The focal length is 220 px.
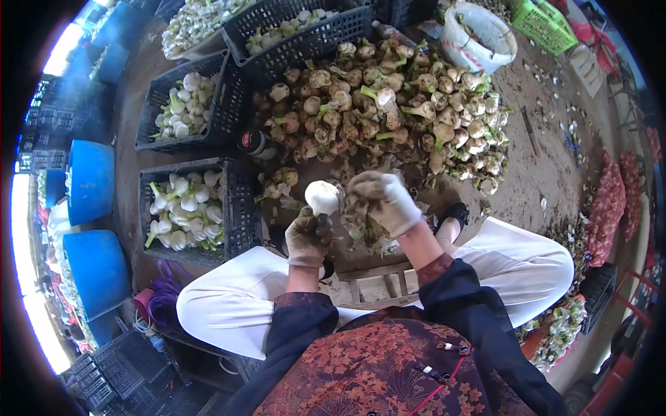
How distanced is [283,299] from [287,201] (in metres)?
0.378

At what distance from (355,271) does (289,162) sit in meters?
0.411

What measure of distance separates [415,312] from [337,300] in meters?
0.385

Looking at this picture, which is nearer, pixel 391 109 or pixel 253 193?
pixel 391 109

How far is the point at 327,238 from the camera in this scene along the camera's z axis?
0.411 metres

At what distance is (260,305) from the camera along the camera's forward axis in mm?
382

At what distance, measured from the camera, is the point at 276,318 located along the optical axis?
1.169ft

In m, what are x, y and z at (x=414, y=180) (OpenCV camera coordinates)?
(0.231, -0.103, 0.655)

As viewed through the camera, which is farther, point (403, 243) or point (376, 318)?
point (376, 318)

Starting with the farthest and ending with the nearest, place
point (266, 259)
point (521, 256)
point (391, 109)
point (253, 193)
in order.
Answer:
point (253, 193), point (266, 259), point (391, 109), point (521, 256)

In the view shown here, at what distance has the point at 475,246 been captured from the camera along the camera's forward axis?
1.559 feet

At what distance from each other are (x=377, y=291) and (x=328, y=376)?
0.527 m

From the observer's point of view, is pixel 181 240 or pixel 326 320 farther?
pixel 181 240

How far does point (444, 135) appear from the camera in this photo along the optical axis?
507mm

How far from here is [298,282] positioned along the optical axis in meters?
0.386

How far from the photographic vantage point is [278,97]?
1.955 ft

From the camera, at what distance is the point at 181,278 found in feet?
2.461

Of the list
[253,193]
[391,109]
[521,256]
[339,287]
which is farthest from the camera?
[339,287]

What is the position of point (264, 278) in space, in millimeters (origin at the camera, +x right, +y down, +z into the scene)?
(-177, 152, 453)

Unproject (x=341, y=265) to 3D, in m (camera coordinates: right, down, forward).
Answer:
(-0.001, 0.174, 0.692)

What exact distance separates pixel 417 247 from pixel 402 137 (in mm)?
342

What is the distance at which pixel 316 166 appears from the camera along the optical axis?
66.4 cm

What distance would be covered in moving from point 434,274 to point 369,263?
37.7cm
